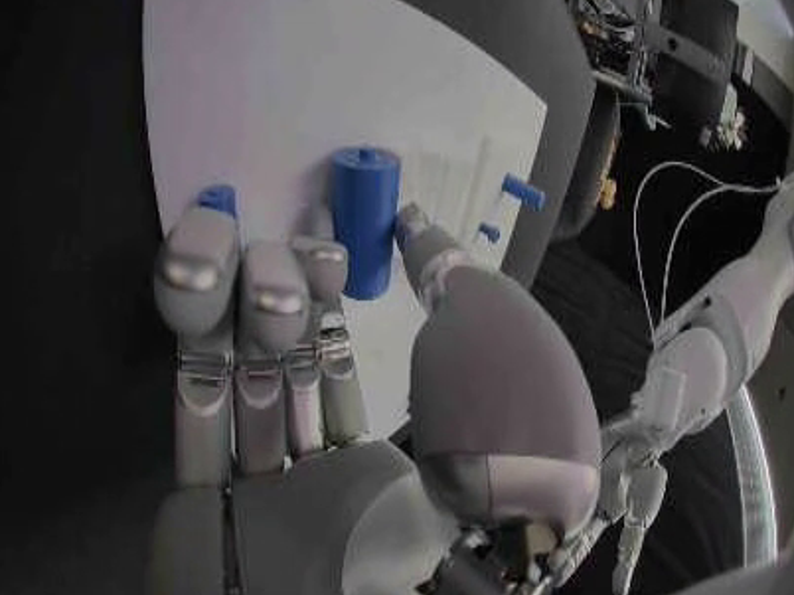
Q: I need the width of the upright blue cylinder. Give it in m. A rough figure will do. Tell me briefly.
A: Close to 0.03 m.
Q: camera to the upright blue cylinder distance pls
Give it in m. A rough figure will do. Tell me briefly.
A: 0.12 m from the camera.
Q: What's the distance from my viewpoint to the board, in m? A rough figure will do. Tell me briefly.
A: The camera is 0.08 m from the board.
